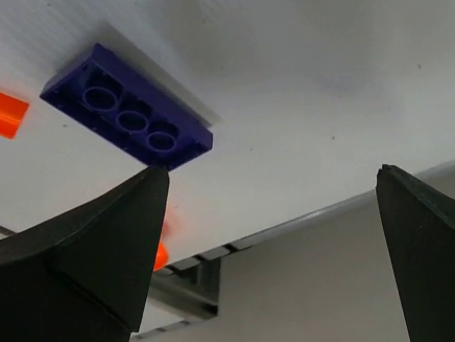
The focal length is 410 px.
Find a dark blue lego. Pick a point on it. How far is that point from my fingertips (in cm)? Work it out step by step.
Where the fingertips would meet: pixel (270, 175), depth ≈ 14.9 cm
Dark blue lego: pixel (97, 90), depth ≈ 15.8 cm
Ahead = object depth − fingertip depth = 15.8 − 14.9 = 0.9 cm
Right of the fingertips ≈ -6.7 cm
Down from the fingertips ≈ -3.1 cm
Total distance = √(ahead² + right² + down²) = √(0.9² + (-6.7)² + (-3.1)²) = 7.4 cm
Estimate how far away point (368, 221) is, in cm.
30.5
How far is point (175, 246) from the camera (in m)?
0.268
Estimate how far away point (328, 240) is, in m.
0.316
